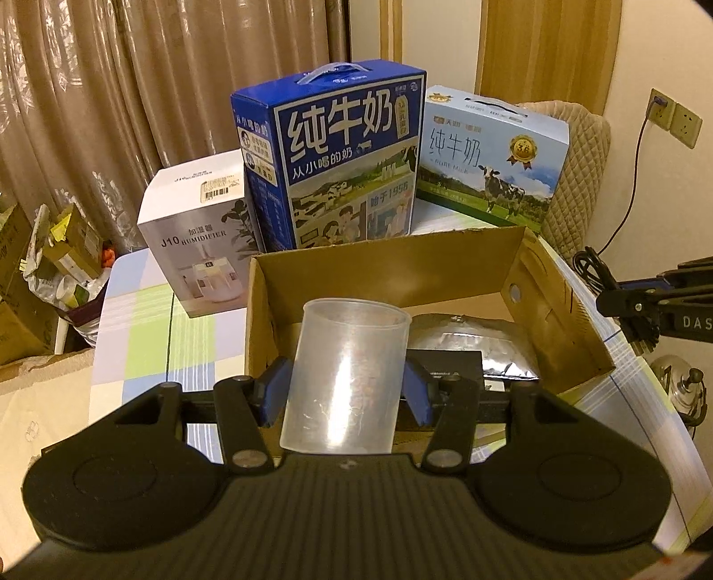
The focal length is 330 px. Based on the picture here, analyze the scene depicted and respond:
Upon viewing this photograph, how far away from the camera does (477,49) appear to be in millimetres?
490

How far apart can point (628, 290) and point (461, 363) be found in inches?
5.66

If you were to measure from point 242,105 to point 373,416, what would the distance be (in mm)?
312

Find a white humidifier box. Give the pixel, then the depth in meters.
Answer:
(197, 222), 0.341 meters

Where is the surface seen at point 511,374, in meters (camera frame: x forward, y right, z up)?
(0.322, 0.179, -0.100)

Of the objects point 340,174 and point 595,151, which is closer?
point 340,174

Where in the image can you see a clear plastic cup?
[348, 374]

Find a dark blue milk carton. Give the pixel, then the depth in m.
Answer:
(348,166), 0.369 m

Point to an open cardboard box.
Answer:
[387, 263]

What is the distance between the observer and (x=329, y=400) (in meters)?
0.13

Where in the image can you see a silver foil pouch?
(473,342)

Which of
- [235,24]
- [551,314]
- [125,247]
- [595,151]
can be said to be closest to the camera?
[551,314]

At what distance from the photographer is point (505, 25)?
1.442ft

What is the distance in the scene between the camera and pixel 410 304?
0.45 meters

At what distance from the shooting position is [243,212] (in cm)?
34.9

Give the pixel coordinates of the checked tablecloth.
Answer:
(142,333)

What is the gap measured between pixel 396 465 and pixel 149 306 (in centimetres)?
52.1

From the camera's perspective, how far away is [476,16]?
443 mm

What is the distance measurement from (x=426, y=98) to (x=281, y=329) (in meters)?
0.44

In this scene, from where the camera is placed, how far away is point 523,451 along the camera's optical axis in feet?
0.19

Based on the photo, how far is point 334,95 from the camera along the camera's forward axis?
298mm

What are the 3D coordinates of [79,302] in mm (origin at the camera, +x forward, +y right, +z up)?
(750, -794, -59)

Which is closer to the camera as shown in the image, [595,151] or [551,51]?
[551,51]
